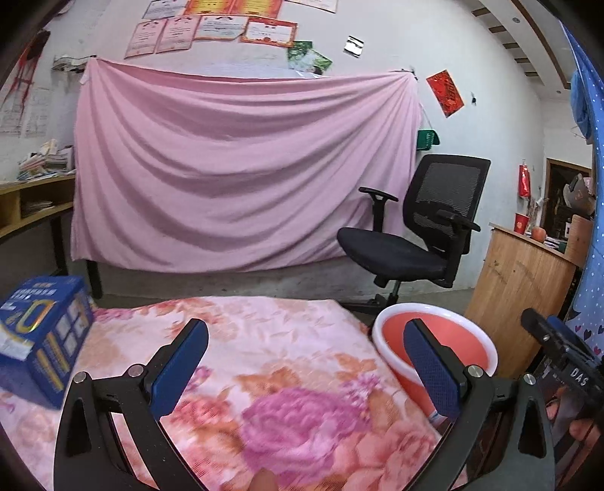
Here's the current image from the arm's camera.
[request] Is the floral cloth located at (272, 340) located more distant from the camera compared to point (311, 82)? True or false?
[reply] False.
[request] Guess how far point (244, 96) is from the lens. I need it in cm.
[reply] 84.8 cm.
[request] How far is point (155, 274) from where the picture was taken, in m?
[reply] 1.067 m.
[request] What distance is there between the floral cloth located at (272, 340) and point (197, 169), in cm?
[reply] 86.0 cm.
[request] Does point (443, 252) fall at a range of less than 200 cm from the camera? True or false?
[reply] True.
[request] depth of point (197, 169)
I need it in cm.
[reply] 89.0 cm.
